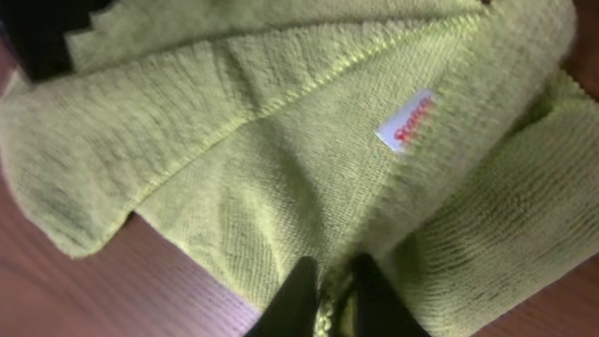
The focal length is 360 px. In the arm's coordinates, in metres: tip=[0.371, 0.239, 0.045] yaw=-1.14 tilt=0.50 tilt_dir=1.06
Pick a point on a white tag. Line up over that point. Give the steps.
White tag: pixel (407, 123)
Spot straight below the gripper: (370, 235)
Gap right in the image ≈ 0.015 m
Gap up in the image ≈ 0.044 m
Image right, in the arm's axes = (cos(yaw), sin(yaw)) = (cos(-1.14), sin(-1.14)) = (0.418, -0.909)
Image up, in the arm's axes = (-sin(yaw), cos(yaw)) = (0.909, 0.418)
Move = gap right × image right + gap up × image up = 0.015 × (0.418, -0.909) + 0.044 × (0.909, 0.418) = (0.046, 0.005) m
Target = tip + move = (0.371, 0.239) + (0.046, 0.005) = (0.417, 0.244) m
Length of the move = √(0.046² + 0.005²) = 0.046 m
Lined up already (within 0.02 m)? 0.046 ≥ 0.02, so no
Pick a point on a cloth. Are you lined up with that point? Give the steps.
Cloth: pixel (259, 141)
Spot straight below the gripper: (370, 235)
Gap right in the image ≈ -0.048 m
Gap up in the image ≈ 0.036 m
Image right, in the arm's axes = (cos(yaw), sin(yaw)) = (cos(-1.14), sin(-1.14)) = (0.418, -0.909)
Image up, in the arm's axes = (-sin(yaw), cos(yaw)) = (0.909, 0.418)
Move = gap right × image right + gap up × image up = -0.048 × (0.418, -0.909) + 0.036 × (0.909, 0.418) = (0.013, 0.059) m
Target = tip + move = (0.371, 0.239) + (0.013, 0.059) = (0.384, 0.298) m
Length of the move = √(0.013² + 0.059²) = 0.060 m
Lined up (within 0.02 m)? 0.060 ≥ 0.02, so no
